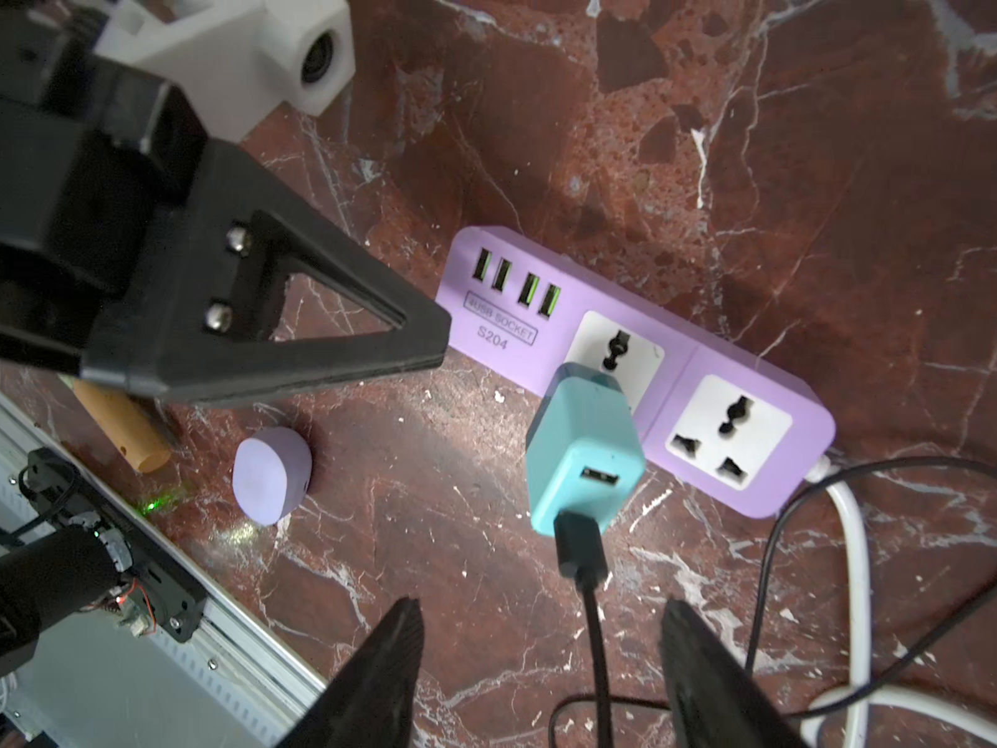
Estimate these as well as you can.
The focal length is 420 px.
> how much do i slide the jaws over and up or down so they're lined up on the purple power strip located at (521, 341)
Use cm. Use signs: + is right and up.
(-0.8, +2.2)
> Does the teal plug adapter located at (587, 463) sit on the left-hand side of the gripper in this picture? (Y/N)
N.
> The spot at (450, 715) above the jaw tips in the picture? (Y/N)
N.
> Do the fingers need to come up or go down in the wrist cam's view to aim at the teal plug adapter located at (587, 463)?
up
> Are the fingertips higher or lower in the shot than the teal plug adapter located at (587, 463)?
Lower.
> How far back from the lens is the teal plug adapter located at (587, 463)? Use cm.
12.5
